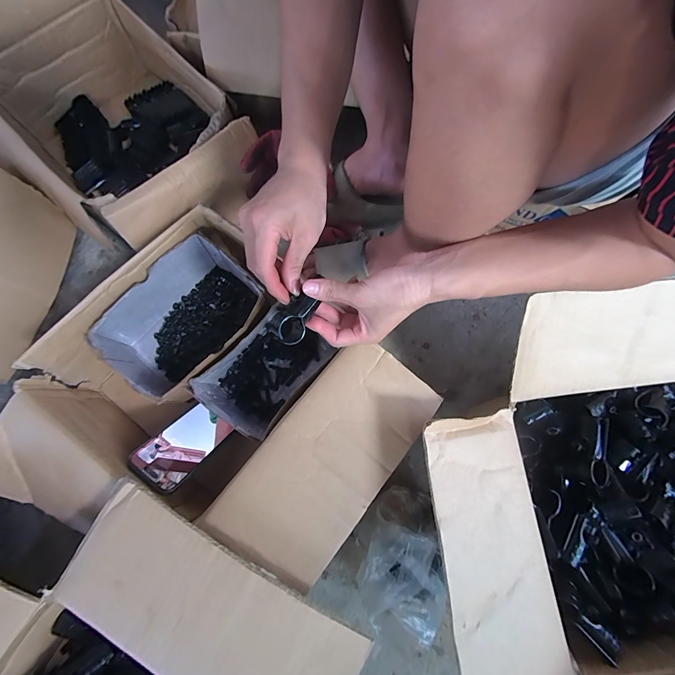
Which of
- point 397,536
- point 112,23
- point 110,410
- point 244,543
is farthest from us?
point 112,23

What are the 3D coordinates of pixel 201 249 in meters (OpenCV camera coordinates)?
(-0.211, -0.136, 0.498)

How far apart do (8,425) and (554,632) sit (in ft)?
2.107

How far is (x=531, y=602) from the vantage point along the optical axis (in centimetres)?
32.4

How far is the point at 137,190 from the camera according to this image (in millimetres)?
460

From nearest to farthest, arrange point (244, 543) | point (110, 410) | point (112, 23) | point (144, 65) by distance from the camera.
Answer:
point (244, 543)
point (110, 410)
point (112, 23)
point (144, 65)

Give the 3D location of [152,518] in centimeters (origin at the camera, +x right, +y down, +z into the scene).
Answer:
(-18.7, 18.3, 32.5)

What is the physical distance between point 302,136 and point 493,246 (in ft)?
0.701

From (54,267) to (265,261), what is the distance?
19.20 inches

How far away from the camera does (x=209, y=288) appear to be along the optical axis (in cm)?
53.6

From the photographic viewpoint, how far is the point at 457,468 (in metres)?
0.333

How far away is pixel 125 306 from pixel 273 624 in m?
0.416

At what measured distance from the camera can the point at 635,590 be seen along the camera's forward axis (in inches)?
13.83

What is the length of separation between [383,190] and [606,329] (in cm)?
36.6

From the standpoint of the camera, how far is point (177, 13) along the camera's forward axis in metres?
0.567

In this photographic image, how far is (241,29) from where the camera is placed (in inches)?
18.93

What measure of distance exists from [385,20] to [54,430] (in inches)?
25.99

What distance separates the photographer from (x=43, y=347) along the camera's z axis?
0.406 metres

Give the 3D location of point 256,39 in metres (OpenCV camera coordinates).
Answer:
(-0.123, -0.452, 0.487)

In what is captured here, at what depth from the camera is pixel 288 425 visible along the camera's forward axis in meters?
0.373

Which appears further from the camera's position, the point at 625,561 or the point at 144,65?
the point at 144,65

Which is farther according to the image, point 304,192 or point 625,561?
point 625,561

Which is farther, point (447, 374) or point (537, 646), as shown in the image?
point (447, 374)
